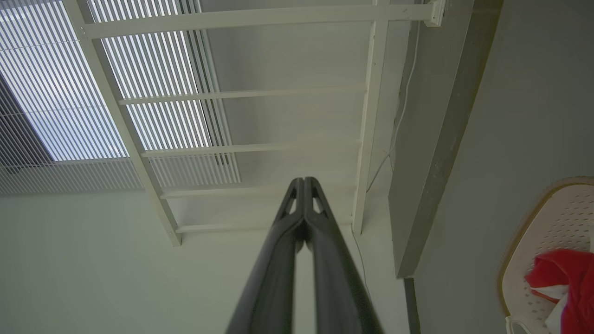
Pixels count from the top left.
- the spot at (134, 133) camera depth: 0.821m.
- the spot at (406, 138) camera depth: 0.877m.
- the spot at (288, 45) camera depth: 0.885m.
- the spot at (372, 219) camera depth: 1.080m.
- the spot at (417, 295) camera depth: 0.984m.
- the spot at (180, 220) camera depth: 1.092m.
